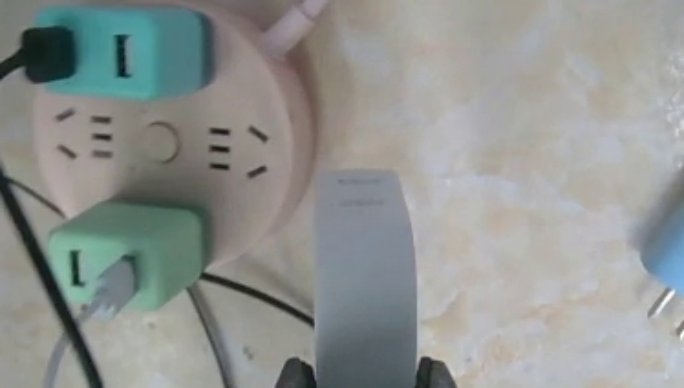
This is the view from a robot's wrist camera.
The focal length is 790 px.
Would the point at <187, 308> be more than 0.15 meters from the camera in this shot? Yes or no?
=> Yes
